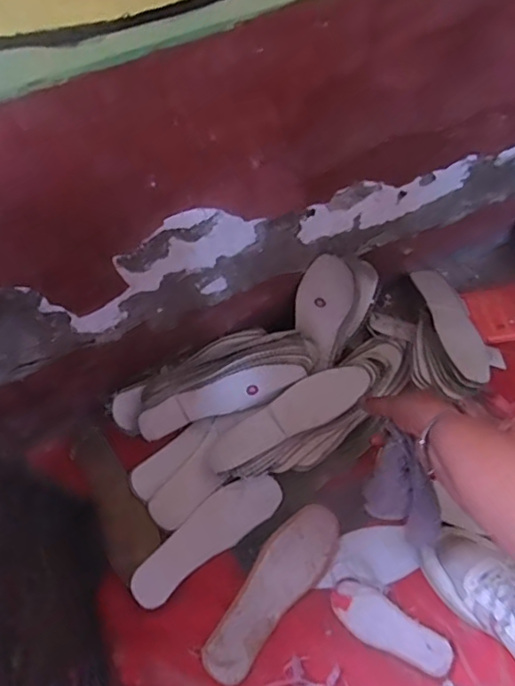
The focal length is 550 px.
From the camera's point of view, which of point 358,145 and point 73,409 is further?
point 73,409

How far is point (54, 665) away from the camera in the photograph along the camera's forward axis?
1.561 feet

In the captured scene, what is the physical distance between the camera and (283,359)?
702 millimetres

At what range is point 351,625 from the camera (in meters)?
0.643

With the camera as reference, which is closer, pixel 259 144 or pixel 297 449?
pixel 259 144

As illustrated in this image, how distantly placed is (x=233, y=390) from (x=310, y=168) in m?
0.300

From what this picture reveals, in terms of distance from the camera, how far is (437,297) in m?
0.791

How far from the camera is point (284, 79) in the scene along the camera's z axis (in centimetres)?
43.6

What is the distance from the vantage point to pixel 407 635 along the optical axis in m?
0.637

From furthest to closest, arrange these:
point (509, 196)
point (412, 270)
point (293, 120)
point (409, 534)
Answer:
point (412, 270)
point (509, 196)
point (409, 534)
point (293, 120)

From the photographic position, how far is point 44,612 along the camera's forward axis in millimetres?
481

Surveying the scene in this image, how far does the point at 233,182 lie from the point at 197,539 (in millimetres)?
425

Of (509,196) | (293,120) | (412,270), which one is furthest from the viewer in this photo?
(412,270)

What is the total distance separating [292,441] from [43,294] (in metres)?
0.347

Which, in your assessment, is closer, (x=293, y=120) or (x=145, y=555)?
(x=293, y=120)

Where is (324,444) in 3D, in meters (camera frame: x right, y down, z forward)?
(0.085, 0.130, 0.701)

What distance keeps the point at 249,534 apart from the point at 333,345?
0.895ft

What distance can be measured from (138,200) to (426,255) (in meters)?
0.524

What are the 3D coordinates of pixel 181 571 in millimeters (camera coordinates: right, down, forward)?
(-92, 277, 651)

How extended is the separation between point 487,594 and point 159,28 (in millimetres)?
633

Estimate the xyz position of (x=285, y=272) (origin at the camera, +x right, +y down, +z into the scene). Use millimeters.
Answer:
(34, -86, 674)

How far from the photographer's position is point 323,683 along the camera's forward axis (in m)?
0.615

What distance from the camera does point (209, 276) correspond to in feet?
2.000
